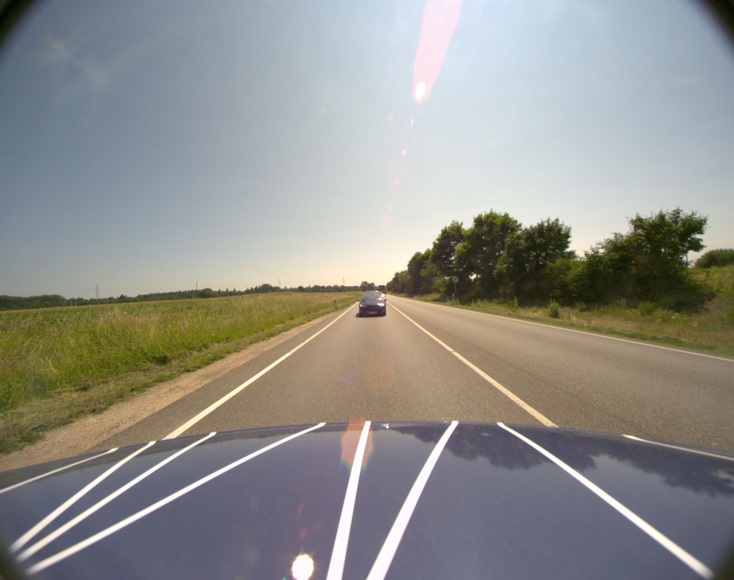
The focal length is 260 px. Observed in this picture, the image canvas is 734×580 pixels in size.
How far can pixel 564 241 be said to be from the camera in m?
19.8

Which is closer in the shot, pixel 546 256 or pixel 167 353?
pixel 167 353

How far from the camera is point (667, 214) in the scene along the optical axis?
1187 centimetres

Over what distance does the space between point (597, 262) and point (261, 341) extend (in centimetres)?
1731

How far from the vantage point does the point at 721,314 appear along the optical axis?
28.8ft

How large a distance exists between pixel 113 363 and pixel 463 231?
117ft

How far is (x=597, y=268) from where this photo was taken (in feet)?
46.7

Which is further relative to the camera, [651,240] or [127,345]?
[651,240]

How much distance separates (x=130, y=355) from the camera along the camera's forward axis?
19.8 ft

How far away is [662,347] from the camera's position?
21.5 feet

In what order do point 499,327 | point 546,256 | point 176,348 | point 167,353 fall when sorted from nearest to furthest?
point 167,353
point 176,348
point 499,327
point 546,256

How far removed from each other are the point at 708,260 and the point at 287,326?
8383cm

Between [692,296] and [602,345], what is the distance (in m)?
7.67

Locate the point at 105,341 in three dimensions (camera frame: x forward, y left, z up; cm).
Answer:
(675, 688, -128)

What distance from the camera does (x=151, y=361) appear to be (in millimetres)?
6268

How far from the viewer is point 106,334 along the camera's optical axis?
684 cm

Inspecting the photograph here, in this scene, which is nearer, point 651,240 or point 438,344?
point 438,344

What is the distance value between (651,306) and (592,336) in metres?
5.93

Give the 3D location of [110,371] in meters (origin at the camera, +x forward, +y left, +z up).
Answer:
(5.59, 5.61, -1.71)

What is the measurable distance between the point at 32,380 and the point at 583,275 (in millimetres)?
20702

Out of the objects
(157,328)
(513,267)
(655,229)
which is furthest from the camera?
(513,267)

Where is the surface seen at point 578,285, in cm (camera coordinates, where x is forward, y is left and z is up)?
(1518, -1234, 41)

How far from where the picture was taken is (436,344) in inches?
303
